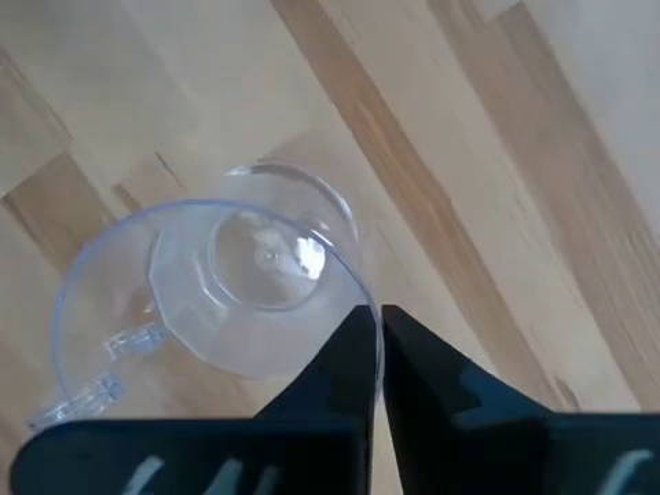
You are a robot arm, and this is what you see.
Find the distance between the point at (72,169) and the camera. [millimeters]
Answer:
Maybe 177 mm.
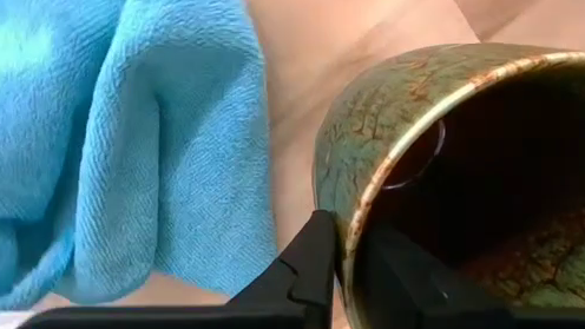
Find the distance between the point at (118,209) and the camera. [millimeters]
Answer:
Maybe 172 mm.
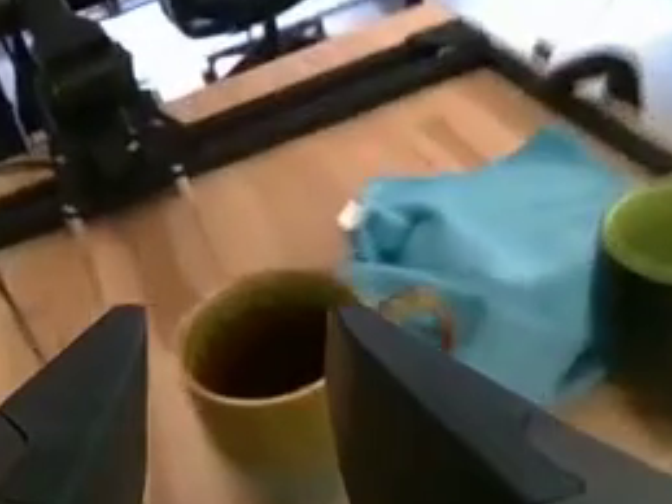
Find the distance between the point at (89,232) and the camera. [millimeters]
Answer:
Maybe 752 mm.
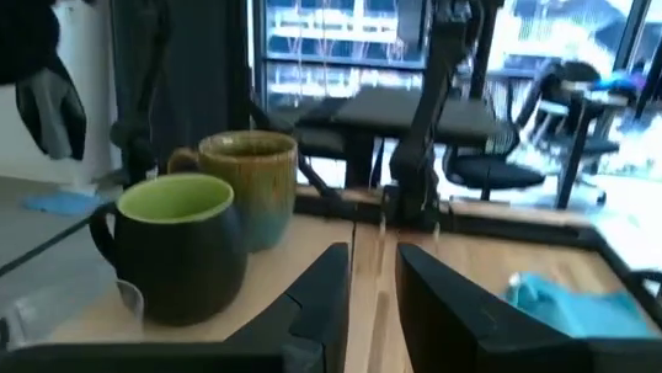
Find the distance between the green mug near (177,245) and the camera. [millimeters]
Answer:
Maybe 279 mm.
